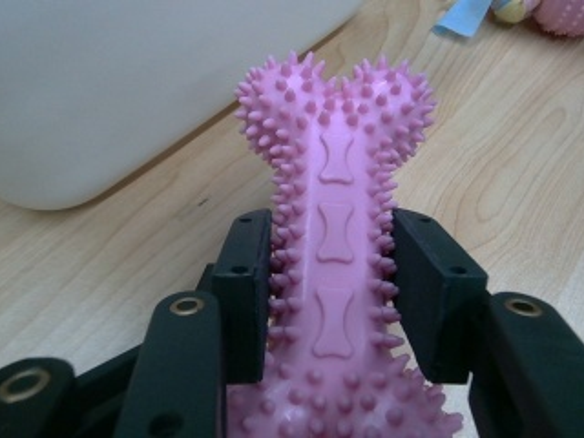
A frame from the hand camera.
How much distance separates the camera from the surface at 112,26?
0.125 m

Between the surface at 318,252 and the surface at 475,117, what's the distance?
0.190 m

What's the camera's distance to the surface at 475,117?
0.230 m

how far the surface at 460,375 from the surface at 134,46
0.139 m

distance from camera to the surface at 134,46?
0.136 m

Of the surface at 318,252 and the surface at 440,104, is the latter farther from the camera? Yes or no?
yes

distance from the surface at 112,26 to the surface at 548,404?
0.144 m

From where the camera stands, is the surface at 548,404 or the surface at 460,375 closer?
the surface at 548,404

